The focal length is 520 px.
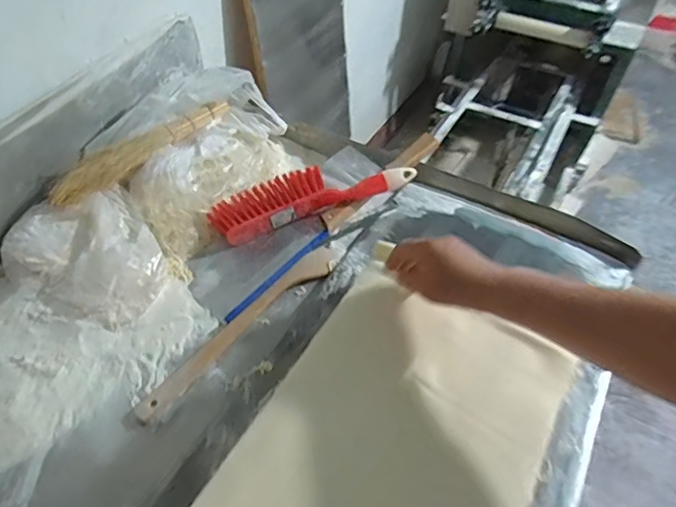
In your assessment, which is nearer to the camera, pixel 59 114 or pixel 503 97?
pixel 59 114

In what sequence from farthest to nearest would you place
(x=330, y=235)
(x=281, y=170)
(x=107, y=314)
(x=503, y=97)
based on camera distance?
(x=503, y=97) > (x=281, y=170) > (x=330, y=235) > (x=107, y=314)

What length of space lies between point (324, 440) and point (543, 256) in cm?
45.2

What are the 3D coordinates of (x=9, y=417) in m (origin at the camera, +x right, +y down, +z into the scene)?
(-0.372, 0.186, 0.565)

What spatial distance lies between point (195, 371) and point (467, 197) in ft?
1.64

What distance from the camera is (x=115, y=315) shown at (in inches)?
26.20

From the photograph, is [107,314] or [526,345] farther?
[107,314]

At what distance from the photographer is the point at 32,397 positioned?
587 millimetres

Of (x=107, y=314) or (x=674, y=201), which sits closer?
(x=107, y=314)

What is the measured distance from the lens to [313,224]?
0.77m

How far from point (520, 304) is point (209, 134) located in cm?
56.2

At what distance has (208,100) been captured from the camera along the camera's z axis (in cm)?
83.2

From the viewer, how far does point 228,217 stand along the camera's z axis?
2.467 feet

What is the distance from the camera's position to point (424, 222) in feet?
2.67

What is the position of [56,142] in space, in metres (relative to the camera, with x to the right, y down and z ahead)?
(-0.405, -0.160, 0.735)

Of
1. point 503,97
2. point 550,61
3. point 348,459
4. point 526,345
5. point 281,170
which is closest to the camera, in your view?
point 348,459

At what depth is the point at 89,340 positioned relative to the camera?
64.5 centimetres

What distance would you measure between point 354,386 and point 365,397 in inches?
0.61

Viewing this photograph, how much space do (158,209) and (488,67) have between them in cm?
163.8

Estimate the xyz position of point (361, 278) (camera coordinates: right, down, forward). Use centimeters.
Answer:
(2.8, 3.1, 63.6)

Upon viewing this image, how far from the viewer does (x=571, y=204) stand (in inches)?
75.50

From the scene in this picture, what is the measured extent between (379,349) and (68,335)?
395 mm

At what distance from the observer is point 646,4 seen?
1.66m
